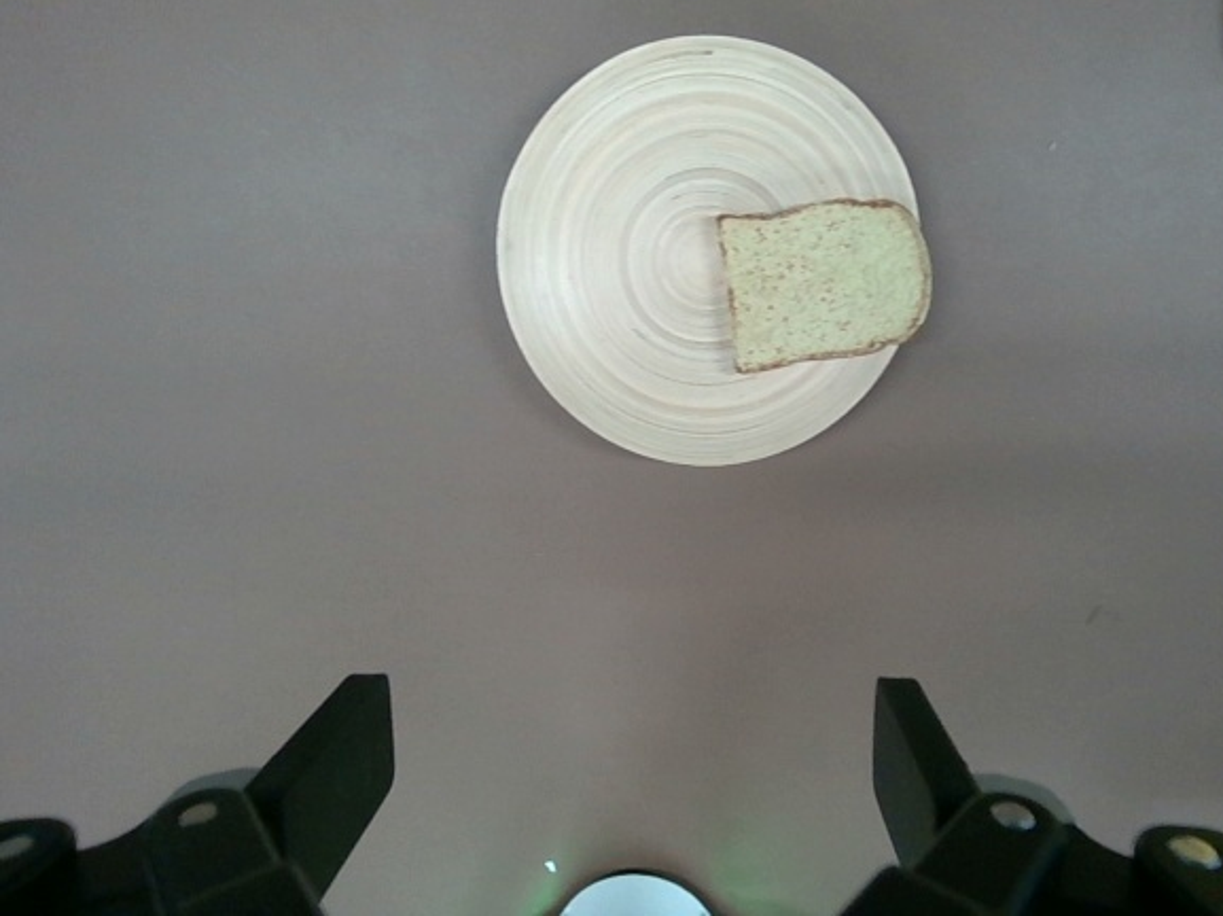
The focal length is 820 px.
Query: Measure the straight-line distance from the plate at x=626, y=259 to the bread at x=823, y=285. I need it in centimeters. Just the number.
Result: 14.8
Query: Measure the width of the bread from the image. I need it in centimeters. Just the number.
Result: 14.3
